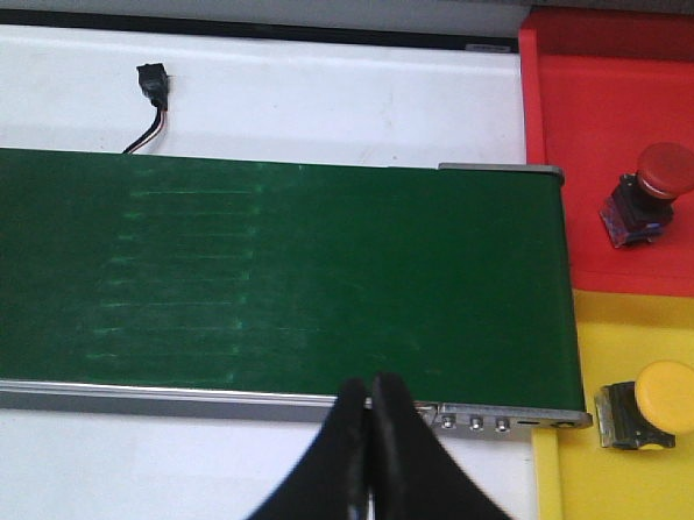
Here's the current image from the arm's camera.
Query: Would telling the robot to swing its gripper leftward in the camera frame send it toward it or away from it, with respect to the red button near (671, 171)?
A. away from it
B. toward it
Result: A. away from it
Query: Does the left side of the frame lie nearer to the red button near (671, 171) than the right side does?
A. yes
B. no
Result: B. no
